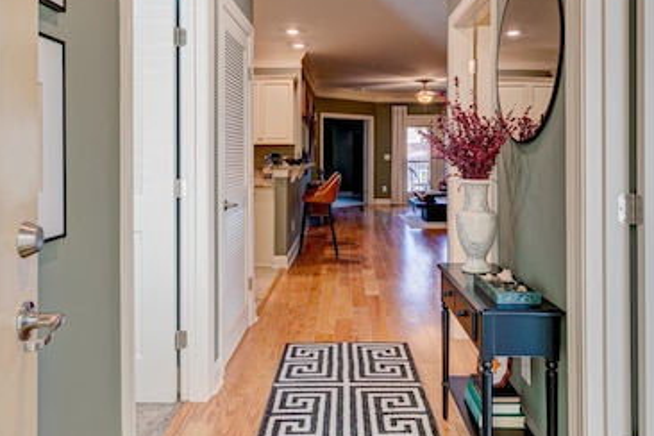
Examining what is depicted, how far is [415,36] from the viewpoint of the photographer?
5549 mm

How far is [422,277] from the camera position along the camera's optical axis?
5.04 metres

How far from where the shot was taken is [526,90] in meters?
1.90

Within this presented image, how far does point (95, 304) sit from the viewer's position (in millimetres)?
1401

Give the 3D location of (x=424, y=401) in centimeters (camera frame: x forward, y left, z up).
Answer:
(253, -46, -85)

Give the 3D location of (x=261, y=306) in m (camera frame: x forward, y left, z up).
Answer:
(4.07, 0.51, -0.66)

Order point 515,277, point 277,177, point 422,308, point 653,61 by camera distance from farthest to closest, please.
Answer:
point 277,177, point 422,308, point 515,277, point 653,61

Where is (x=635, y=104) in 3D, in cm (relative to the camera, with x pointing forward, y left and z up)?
(138, -86, 32)

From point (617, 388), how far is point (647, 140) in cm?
69

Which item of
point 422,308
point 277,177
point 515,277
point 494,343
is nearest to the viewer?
point 494,343

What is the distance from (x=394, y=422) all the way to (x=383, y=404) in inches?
6.3

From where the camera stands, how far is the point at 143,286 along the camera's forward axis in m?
2.42

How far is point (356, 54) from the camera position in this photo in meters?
6.65

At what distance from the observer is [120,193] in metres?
1.52

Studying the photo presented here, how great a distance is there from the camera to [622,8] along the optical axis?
4.45 ft

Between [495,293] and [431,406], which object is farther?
[431,406]

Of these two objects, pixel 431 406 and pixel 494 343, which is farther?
pixel 431 406

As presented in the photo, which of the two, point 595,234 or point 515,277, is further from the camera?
point 515,277

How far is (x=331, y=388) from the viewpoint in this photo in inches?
105

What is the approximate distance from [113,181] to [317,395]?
1572 mm

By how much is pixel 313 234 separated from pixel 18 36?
6891 mm

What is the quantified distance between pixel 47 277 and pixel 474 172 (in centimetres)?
153

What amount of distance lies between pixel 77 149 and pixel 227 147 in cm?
162
